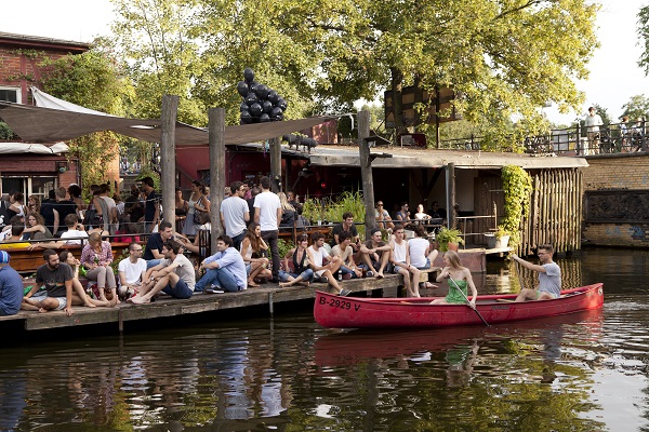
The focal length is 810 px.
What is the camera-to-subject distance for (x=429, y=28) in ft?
92.8

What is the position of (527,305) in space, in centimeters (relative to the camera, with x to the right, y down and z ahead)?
(340, 149, 1355)

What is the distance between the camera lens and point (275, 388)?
9.17 meters

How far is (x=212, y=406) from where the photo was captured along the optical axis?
329 inches

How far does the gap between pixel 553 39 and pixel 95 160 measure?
54.7 ft

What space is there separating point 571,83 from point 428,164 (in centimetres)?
1062

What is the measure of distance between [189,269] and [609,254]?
19010 mm

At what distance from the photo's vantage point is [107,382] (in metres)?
9.55

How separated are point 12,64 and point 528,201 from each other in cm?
1650

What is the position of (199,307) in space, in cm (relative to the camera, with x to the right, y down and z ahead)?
(-200, 146, 1295)

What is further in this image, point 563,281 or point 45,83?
point 45,83

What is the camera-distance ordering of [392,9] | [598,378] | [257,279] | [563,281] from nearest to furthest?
[598,378], [257,279], [563,281], [392,9]

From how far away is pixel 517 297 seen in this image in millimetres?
14281

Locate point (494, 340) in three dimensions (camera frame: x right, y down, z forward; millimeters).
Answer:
(2550, 1870, 12117)

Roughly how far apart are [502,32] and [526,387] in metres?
21.3

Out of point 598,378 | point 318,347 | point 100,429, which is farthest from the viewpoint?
point 318,347

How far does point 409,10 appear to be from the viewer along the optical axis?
28.9m

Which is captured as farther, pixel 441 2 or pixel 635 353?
pixel 441 2

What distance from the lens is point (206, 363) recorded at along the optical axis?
10578 mm

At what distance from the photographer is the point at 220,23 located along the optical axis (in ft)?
79.9

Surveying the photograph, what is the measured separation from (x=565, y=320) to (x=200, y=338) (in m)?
6.14

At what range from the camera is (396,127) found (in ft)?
104

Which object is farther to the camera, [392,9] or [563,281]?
[392,9]
